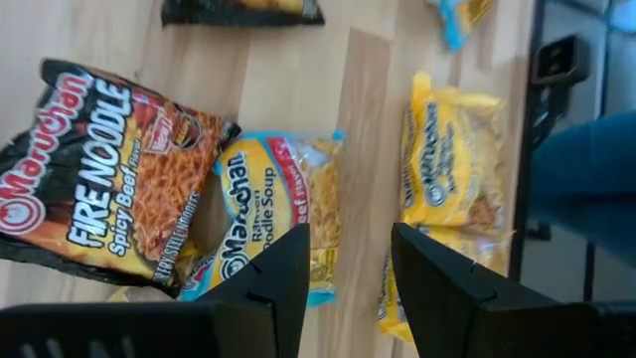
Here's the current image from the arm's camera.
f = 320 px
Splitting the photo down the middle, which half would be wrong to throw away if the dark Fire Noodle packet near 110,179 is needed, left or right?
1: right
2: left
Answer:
2
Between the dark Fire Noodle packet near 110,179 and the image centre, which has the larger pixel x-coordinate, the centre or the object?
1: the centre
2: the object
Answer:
1
